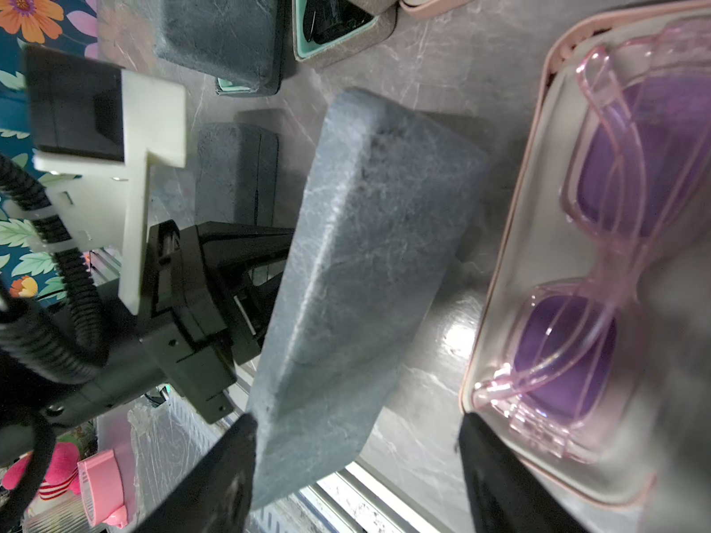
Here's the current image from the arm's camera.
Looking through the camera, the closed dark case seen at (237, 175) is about 20.7 centimeters away.
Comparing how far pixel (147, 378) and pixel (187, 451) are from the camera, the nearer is pixel (147, 378).
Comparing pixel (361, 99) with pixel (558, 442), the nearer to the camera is pixel (361, 99).
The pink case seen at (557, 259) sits 12.8 centimeters from the camera.
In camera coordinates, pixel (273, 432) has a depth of 11.0 centimeters.
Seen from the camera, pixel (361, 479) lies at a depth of 20.7 centimeters.
